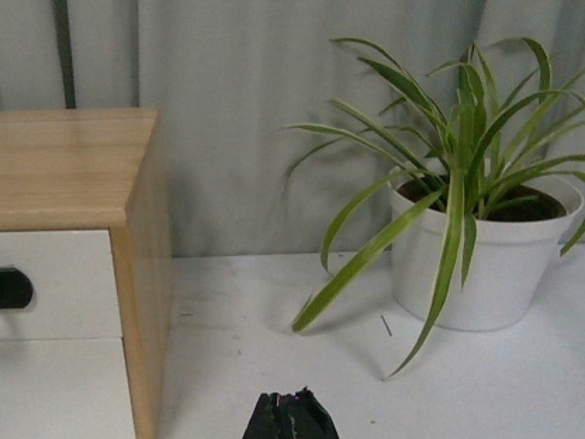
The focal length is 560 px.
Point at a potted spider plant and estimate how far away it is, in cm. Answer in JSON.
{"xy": [485, 203], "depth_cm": 56.4}
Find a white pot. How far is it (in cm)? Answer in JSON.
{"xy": [513, 255], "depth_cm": 50.8}
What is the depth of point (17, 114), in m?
0.54
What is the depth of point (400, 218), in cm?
49.8
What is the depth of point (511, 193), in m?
0.57
